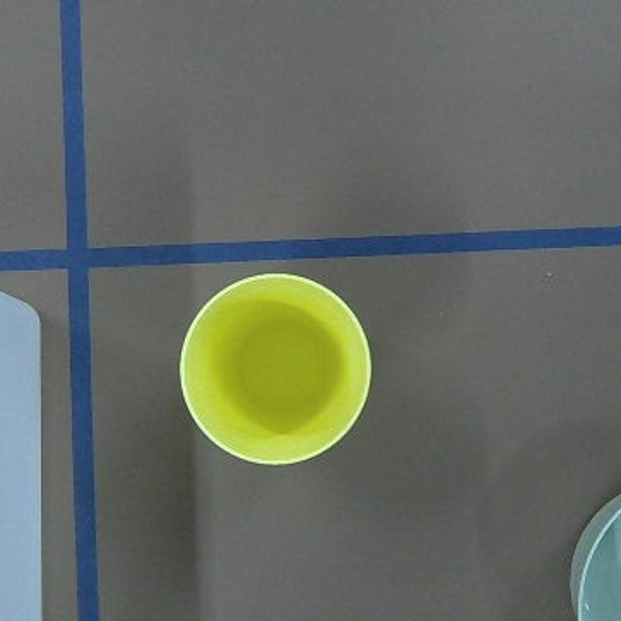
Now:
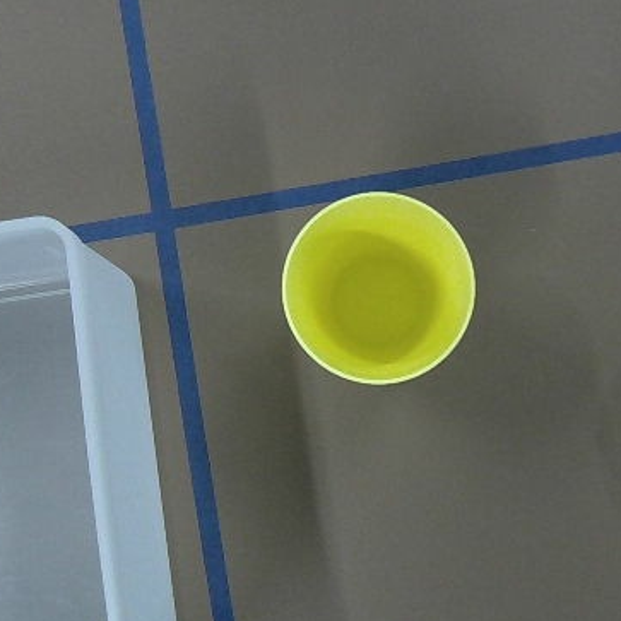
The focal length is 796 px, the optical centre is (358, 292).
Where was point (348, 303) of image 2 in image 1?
[253, 364]
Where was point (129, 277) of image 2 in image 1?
[35, 313]
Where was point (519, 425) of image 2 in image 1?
[404, 501]
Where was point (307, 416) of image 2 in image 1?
[198, 471]
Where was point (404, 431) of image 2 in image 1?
[292, 496]
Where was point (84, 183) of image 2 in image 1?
[2, 211]
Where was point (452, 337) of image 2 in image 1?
[345, 420]
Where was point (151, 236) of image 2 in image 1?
[64, 273]
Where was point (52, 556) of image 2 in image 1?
out of view
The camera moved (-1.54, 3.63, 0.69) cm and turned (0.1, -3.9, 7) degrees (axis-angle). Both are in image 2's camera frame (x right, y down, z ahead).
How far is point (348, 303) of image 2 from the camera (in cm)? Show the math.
In image 1: (253, 364)
Lens distortion: small
With the camera's turn undone = (253, 364) rotated by (-0.1, 3.9, -7) degrees = (317, 374)
Disparity in y = 374 - 303 = 71 px
Pixels from centre = 374 - 292 = 82 px
Depth = (focal length · move down - pixels from centre · move ahead) / disparity = (796 · 3.63 - 82 · 0.69) / 71 = (2889.48 - 56.58) / 71 = 2832.9 / 71 = 39.9 cm
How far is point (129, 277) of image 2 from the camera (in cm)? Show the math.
In image 1: (35, 313)
Lens distortion: small
With the camera's turn undone = (35, 313) rotated by (-0.1, 3.9, -7) degrees = (101, 349)
Disparity in y = 349 - 277 = 72 px
Pixels from centre = 349 - 292 = 57 px
Depth = (focal length · move down - pixels from centre · move ahead) / disparity = (796 · 3.63 - 57 · 0.69) / 72 = (2889.48 - 39.33) / 72 = 2850.15 / 72 = 39.6 cm
